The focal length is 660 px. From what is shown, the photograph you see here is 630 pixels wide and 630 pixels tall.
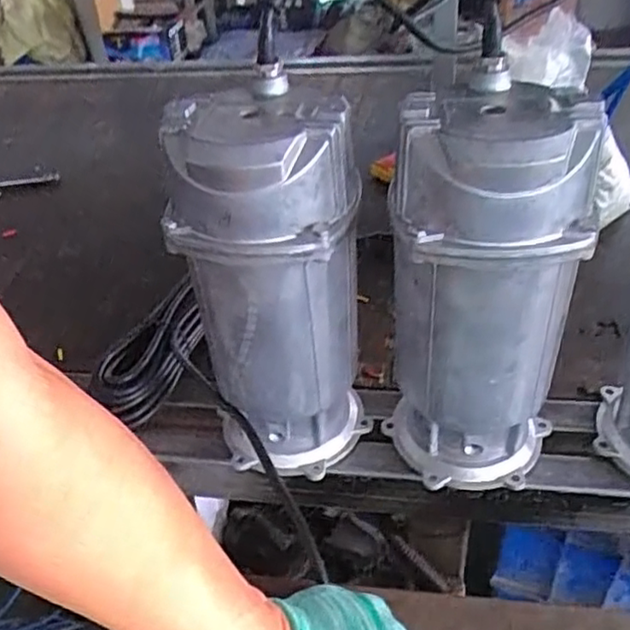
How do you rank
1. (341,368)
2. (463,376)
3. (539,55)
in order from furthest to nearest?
(539,55)
(341,368)
(463,376)

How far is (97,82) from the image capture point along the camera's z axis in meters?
1.46

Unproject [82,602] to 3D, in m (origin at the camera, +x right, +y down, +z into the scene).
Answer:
(-0.101, 0.125, 0.286)

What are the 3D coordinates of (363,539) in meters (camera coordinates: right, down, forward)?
(0.045, 0.209, 0.611)

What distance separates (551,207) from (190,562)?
274 millimetres

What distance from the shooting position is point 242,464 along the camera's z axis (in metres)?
0.57

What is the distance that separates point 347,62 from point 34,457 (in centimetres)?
124.2

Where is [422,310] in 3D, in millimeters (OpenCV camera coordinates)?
(73, -3, 443)

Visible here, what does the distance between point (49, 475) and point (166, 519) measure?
2.73 inches

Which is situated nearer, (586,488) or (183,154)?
(183,154)

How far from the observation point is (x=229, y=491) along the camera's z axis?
1.993 ft

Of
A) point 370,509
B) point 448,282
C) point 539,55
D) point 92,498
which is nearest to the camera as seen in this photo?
point 92,498

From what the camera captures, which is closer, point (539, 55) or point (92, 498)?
point (92, 498)

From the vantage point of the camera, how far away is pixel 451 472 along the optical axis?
1.771 ft

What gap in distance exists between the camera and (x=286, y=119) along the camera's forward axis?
0.43 metres

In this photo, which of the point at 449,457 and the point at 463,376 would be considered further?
the point at 449,457

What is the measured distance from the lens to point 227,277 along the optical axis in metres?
0.43

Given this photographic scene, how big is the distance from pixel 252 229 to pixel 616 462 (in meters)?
0.36

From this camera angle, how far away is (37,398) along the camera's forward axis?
9.16 inches

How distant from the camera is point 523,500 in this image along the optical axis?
1.788ft

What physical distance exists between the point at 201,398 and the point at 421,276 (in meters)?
0.30

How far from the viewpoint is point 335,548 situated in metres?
0.62

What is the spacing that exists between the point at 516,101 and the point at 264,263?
0.625 ft
